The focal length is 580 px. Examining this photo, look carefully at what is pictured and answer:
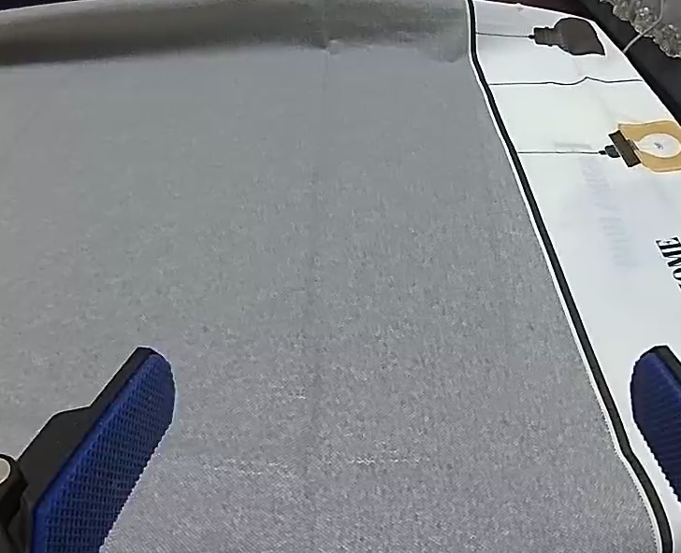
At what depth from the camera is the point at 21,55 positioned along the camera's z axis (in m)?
0.456

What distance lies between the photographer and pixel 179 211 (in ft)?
1.024

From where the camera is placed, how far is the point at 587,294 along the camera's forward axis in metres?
0.269

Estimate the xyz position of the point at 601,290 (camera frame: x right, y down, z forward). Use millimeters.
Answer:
(130, 10, 270)

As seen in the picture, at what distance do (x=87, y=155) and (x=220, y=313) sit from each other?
0.169 meters

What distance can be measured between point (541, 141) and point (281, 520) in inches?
11.61

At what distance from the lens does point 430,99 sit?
0.405 m

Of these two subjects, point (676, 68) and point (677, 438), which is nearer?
point (677, 438)

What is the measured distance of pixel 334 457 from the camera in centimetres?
21.1

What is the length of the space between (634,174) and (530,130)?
0.265 ft

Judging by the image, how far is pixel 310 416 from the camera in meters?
0.224

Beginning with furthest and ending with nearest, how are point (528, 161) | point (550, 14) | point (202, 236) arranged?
point (550, 14), point (528, 161), point (202, 236)

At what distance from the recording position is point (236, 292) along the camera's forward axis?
27.2cm

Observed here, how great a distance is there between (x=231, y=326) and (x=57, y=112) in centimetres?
25.4

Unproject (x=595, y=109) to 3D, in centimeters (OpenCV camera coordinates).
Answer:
(19.2, -12.3, 39.0)

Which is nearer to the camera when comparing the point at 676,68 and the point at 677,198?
the point at 677,198

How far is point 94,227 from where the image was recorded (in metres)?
0.300

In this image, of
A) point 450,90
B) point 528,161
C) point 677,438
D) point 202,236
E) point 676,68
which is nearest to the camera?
point 677,438

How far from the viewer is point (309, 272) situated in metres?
0.282

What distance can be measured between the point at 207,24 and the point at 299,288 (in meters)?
0.292

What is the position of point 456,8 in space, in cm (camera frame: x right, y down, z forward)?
(9.7, -22.7, 44.5)

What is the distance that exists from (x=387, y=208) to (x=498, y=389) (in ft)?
0.417

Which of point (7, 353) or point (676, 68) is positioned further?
point (676, 68)
